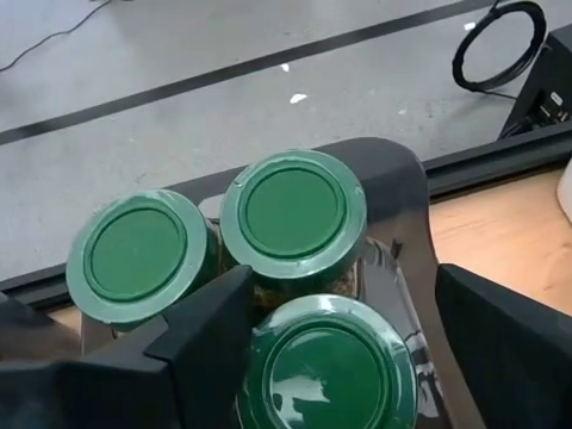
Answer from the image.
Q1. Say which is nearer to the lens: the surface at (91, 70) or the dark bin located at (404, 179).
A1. The dark bin located at (404, 179)

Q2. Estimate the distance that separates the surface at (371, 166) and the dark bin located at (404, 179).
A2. 15 mm

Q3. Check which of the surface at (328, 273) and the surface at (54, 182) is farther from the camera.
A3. The surface at (54, 182)

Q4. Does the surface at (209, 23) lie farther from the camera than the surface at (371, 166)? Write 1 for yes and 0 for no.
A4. 1

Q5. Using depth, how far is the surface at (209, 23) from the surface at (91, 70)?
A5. 545 mm

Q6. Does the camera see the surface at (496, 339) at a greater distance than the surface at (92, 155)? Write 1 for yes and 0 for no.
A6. 0

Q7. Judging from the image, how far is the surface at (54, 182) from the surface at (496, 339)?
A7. 1620 mm

